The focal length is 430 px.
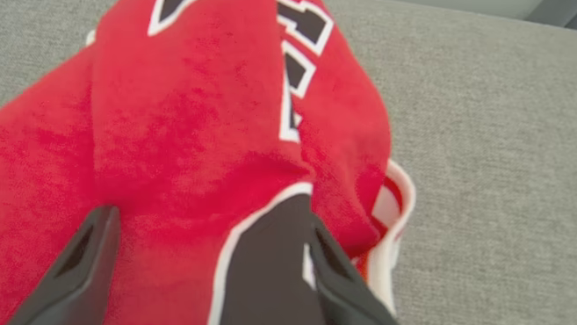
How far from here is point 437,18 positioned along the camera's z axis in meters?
0.21

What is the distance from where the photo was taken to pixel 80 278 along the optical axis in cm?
7.6

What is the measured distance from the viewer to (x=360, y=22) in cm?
19.6

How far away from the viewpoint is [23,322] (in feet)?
0.21

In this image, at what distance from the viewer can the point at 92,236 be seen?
0.283 feet
